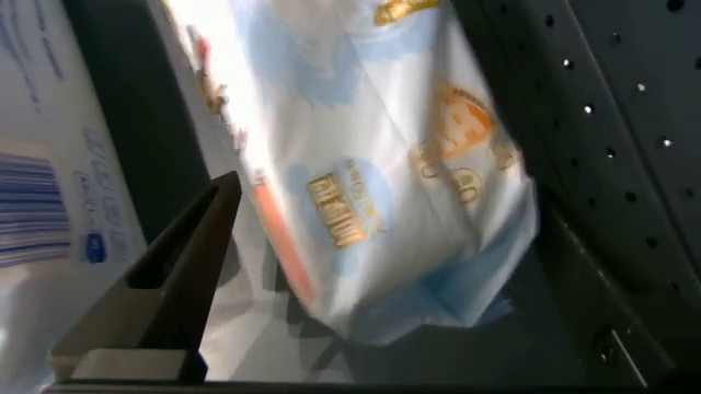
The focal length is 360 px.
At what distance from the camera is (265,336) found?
6.82 inches

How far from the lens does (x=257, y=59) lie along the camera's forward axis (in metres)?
0.08

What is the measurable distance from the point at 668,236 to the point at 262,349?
20.6cm

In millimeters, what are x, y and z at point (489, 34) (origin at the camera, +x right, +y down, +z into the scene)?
(83, -97, 213)

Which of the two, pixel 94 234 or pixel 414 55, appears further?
pixel 94 234

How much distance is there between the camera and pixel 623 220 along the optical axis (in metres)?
0.19

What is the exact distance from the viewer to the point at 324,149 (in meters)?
0.08

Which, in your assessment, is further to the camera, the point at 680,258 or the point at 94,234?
the point at 680,258

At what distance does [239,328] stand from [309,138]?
12.4 cm

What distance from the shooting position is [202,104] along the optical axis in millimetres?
174

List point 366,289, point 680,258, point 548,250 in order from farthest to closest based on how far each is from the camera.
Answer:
point 680,258, point 548,250, point 366,289

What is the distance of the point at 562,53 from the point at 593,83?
0.075 ft

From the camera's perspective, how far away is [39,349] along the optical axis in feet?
0.26

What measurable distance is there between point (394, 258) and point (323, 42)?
2.13 inches

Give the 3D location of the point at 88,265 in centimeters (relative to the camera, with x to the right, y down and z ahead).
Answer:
(-7.1, 1.9, 9.7)

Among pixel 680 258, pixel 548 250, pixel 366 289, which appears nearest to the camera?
pixel 366 289

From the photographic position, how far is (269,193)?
0.272 ft

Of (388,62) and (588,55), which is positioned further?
(588,55)

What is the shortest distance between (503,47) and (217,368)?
9.25 inches

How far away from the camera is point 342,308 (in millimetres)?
78

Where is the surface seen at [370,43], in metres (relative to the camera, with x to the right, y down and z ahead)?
(0.005, -0.037, 0.086)

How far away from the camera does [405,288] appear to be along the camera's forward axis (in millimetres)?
81

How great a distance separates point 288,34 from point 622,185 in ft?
0.62
